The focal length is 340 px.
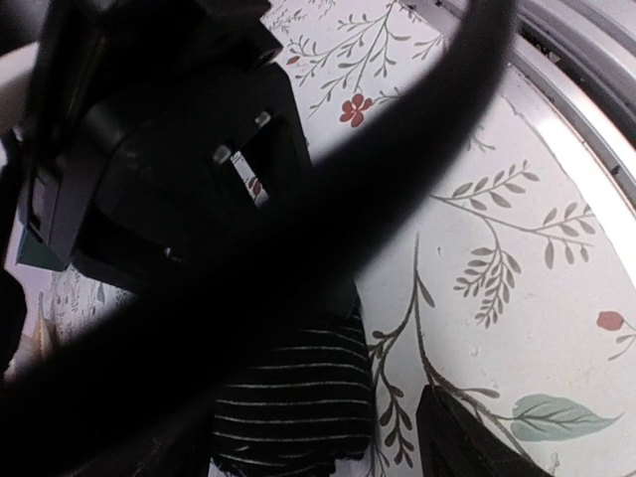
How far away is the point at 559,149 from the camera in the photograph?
92 mm

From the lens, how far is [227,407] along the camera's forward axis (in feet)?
0.267

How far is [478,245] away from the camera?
0.102 meters

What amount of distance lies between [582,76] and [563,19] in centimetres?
2.6

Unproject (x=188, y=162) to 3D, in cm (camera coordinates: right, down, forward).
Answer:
(-2.4, -1.4, 6.1)

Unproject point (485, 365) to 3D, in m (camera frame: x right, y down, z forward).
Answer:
(0.052, 0.040, 0.089)

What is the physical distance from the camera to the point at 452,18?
14.0 centimetres

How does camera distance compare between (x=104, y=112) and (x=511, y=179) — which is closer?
(x=104, y=112)

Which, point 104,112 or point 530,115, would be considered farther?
point 530,115

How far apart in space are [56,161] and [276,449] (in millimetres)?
88

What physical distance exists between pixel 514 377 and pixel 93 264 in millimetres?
124

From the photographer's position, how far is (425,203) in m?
0.119

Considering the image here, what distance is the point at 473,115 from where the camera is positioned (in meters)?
0.116

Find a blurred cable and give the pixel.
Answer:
[397, 149]

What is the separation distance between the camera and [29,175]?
0.220 ft

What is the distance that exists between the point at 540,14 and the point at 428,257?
0.406ft

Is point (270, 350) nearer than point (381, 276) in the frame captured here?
Yes

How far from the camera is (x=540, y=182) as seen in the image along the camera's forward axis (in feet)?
0.309
